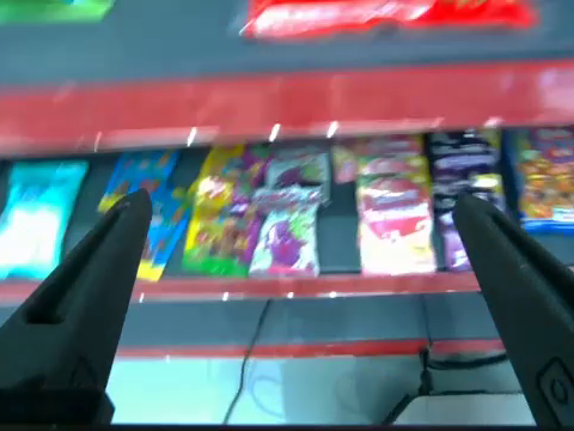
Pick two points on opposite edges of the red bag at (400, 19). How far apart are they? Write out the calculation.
Physical size ≈ 18.0 cm
Edge pixels: (248, 19), (535, 19)
Size in pixels = 535 - 248 = 287 px
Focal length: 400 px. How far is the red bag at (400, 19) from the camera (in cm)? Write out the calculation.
Distance = focal length * physical size / size in pixels = 400 * 18.0 / 287 = 25.1 cm
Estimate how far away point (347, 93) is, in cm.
25.4
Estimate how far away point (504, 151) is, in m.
0.666
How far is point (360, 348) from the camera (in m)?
0.969
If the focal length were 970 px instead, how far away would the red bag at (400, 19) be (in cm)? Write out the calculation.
Distance = focal length * physical size / size in pixels = 970 * 18.0 / 287 = 60.8 cm
